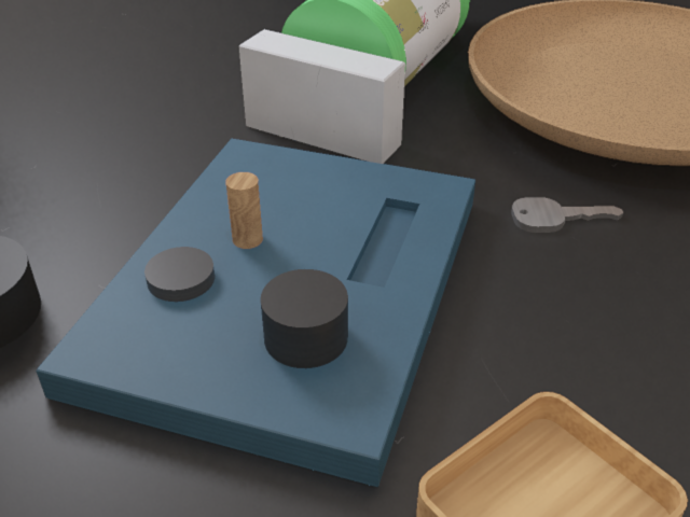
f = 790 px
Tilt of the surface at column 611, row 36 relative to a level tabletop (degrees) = 26
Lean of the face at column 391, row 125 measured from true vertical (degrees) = 0
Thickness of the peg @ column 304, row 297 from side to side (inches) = 1.2
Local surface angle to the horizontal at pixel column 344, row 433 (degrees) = 0
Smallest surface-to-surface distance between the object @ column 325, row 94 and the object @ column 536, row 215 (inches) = 2.9
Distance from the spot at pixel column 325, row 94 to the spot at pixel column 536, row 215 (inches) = 4.8
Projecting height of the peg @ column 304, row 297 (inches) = 0.8
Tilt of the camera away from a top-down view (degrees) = 51
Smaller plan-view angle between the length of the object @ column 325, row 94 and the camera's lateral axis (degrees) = 29
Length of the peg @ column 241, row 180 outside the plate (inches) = 1.2
